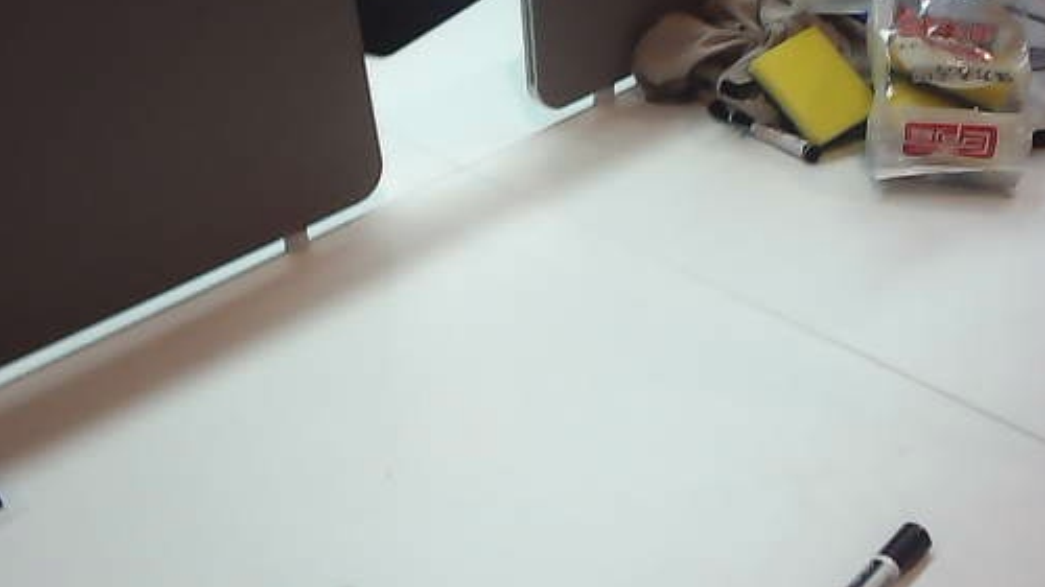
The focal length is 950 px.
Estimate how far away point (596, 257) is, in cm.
80.6
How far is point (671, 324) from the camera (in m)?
0.72
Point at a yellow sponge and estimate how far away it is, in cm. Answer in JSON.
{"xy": [811, 84], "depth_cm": 89.4}
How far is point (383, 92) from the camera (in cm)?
117.3
